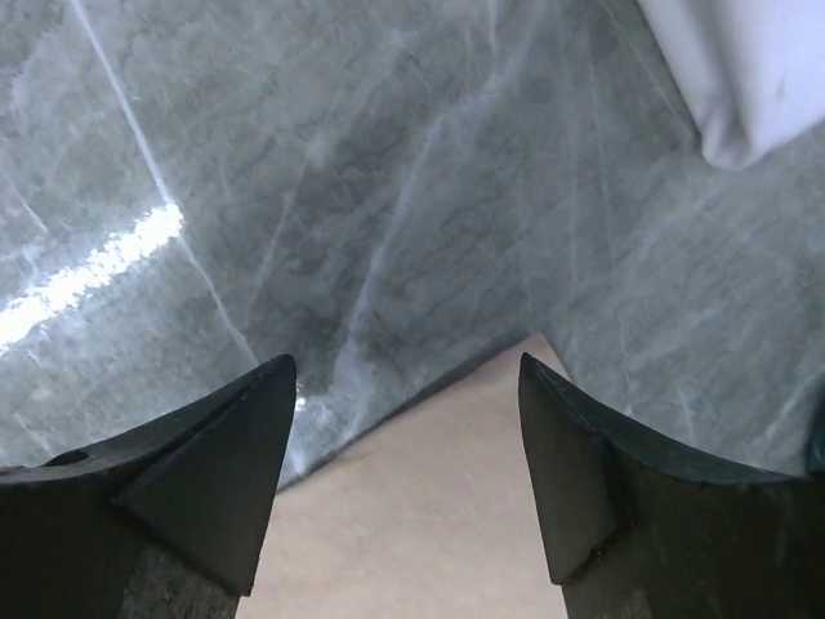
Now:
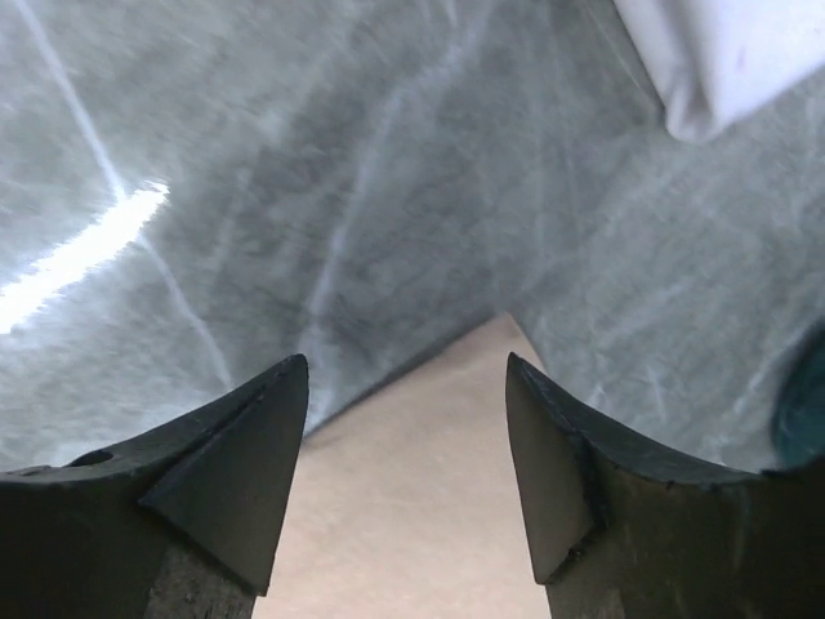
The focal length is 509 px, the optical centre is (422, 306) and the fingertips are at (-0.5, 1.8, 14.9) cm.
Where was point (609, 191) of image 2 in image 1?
[643, 215]
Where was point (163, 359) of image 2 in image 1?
[205, 371]
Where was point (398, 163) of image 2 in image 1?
[437, 186]
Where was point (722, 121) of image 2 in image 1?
[760, 150]
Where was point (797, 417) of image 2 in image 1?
out of view
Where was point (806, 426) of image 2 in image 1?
out of view
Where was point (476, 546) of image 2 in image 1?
[502, 564]
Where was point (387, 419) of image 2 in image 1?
[418, 435]
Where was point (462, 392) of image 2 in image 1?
[493, 410]
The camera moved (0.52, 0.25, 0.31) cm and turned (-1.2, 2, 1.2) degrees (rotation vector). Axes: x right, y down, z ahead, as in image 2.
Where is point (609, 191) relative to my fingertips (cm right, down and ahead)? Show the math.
Same point in image 1: (643, 215)
Lens distortion: small
With the camera's turn undone = (643, 215) rotated by (1.2, -2, -1.2) degrees = (621, 201)
Parallax in x = 621 - 609 = 12 px
Pixels from centre = 621 - 422 = 199 px
Depth = (focal length * move right - pixels from centre * move ahead) / parallax = (509 * 0.52 - 199 * 0.31) / 12 = (264.68 - 61.69) / 12 = 202.99 / 12 = 16.9 cm
Right of the camera = (x - centre x) * depth / focal length = (609 - 422) * 16.9 / 509 = 6.2 cm
Down from the camera = (y - centre y) * depth / focal length = (191 - 306) * 16.9 / 509 = -3.8 cm
Offset = (right, down, depth) - fingertips = (6.2, -3.8, 16.9) - (-0.5, 1.8, 14.9) = (6.7, -5.6, 2.0) cm
Between the fingers? no
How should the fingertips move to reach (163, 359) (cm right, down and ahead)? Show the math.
Same point in image 1: (205, 371)
Lens distortion: small
With the camera's turn undone = (205, 371) rotated by (1.2, -2, -1.2) degrees = (186, 366)
Parallax in x = 186 - 163 = 23 px
Pixels from centre = 186 - 422 = -236 px
Depth = (focal length * move right - pixels from centre * move ahead) / parallax = (509 * 0.52 - (-236) * 0.31) / 23 = (264.68 - (-73.16)) / 23 = 337.84 / 23 = 14.7 cm
Right of the camera = (x - centre x) * depth / focal length = (163 - 422) * 14.7 / 509 = -7.5 cm
Down from the camera = (y - centre y) * depth / focal length = (359 - 306) * 14.7 / 509 = 1.5 cm
Offset = (right, down, depth) - fingertips = (-7.5, 1.5, 14.7) - (-0.5, 1.8, 14.9) = (-7.0, -0.3, -0.2) cm
Between the fingers? no
